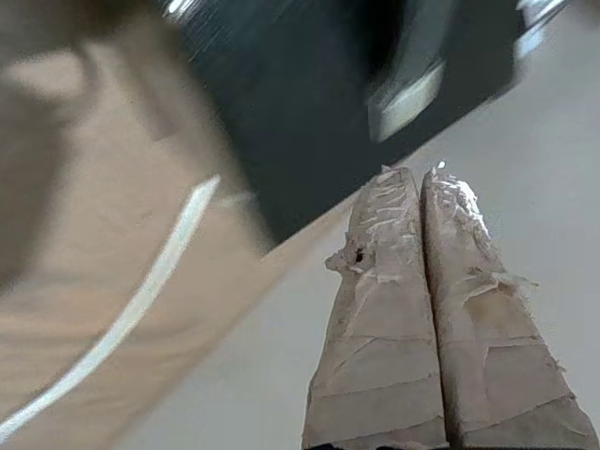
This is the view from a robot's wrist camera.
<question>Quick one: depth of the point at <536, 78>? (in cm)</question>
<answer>approximately 54 cm</answer>
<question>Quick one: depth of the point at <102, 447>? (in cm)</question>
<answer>approximately 58 cm</answer>
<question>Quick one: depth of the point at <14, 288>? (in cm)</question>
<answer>approximately 39 cm</answer>
